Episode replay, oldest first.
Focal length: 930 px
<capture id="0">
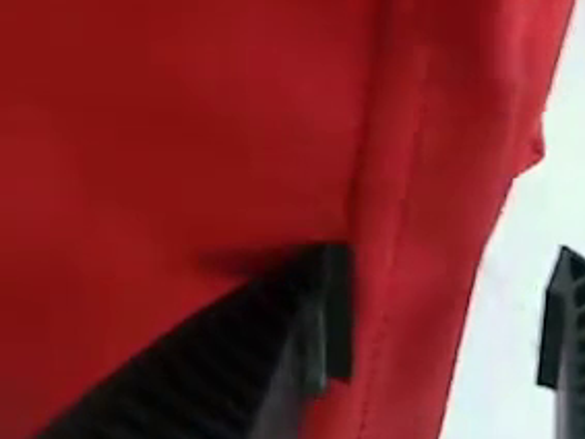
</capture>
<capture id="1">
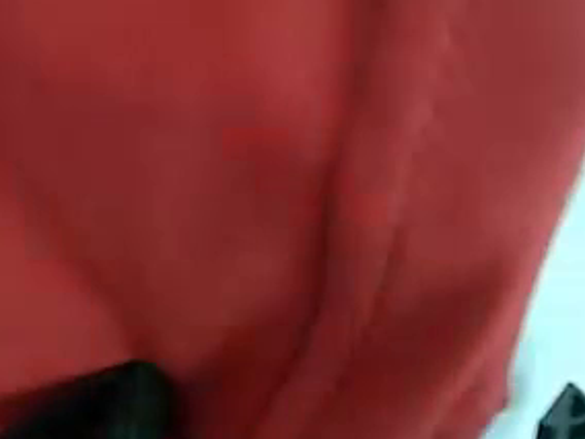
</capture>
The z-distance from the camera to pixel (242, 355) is 12.5 centimeters.
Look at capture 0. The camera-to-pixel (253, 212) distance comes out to 14.3 centimeters.
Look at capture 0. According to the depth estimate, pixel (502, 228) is 14.6 centimeters from the camera.
